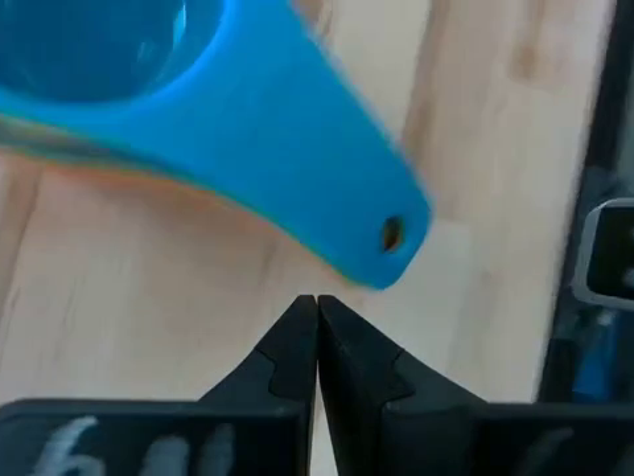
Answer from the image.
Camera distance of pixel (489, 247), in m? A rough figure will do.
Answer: Approx. 0.19 m.
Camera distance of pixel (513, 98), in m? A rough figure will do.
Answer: Approx. 0.20 m.
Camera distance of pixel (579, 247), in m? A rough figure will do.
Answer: Approx. 0.20 m.
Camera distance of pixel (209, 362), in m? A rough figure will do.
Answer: Approx. 0.15 m.
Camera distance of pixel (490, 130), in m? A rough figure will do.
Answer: Approx. 0.19 m.
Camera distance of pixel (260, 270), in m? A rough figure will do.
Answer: Approx. 0.15 m.
